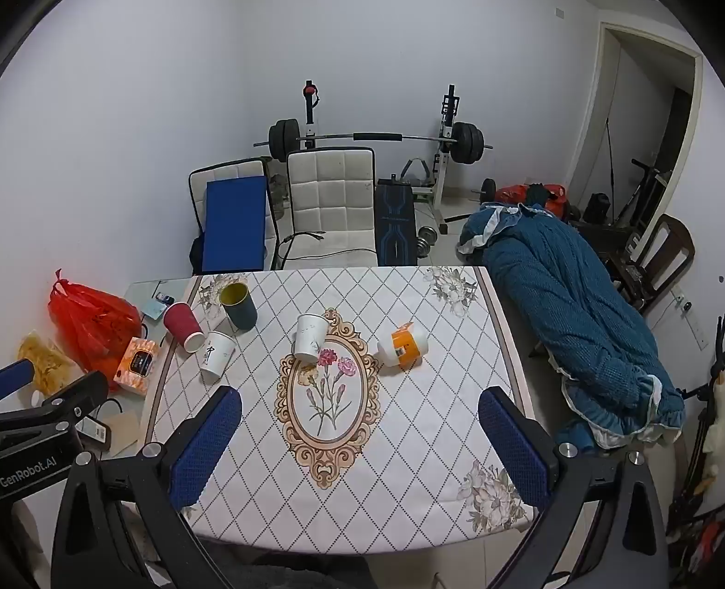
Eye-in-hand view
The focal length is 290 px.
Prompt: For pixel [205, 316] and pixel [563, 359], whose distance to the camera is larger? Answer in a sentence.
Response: Pixel [563, 359] lies farther out.

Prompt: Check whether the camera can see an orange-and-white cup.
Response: Yes.

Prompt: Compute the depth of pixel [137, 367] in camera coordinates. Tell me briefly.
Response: Roughly 50.6 cm from the viewpoint.

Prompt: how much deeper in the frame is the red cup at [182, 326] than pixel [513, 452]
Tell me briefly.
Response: 49.6 cm.

